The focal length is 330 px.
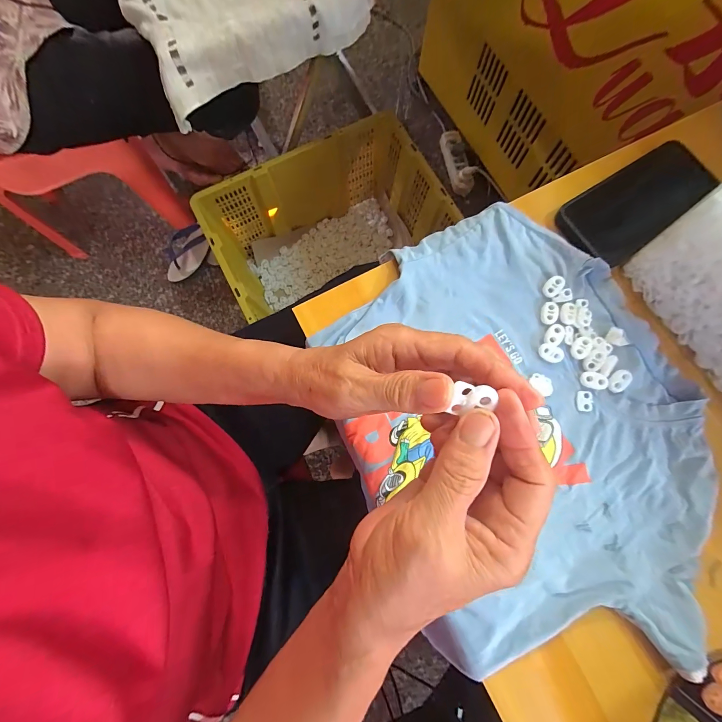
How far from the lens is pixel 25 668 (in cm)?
15.1

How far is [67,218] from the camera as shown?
0.927m

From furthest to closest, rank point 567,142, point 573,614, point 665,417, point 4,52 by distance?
point 567,142
point 4,52
point 665,417
point 573,614

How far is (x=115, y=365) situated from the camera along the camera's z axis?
0.276 metres

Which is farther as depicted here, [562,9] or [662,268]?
[562,9]

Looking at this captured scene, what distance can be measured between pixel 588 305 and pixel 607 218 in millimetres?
335

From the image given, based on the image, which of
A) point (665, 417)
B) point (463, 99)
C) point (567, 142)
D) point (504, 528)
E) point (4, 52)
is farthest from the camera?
point (463, 99)

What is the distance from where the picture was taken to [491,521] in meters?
0.163

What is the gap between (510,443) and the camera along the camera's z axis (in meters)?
0.160

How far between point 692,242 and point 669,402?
0.463ft

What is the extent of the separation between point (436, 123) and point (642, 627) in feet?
3.805

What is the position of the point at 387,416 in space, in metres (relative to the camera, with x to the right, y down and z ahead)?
(0.024, 0.051, 0.304)

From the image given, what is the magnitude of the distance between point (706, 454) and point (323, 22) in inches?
27.02

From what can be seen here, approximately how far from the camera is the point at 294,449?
49.1 centimetres

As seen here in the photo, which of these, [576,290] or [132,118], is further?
[132,118]

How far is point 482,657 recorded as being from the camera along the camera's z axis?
0.860ft

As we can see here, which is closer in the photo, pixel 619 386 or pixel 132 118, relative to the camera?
pixel 619 386

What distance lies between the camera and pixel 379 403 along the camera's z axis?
0.183m

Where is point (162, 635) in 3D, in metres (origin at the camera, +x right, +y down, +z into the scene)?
(-0.133, 0.184, 0.222)

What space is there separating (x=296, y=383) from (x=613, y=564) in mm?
303

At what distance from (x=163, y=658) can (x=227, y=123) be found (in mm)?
701

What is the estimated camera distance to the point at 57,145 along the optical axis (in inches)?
23.08

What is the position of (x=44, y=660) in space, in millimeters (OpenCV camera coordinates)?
(-150, 142, 157)
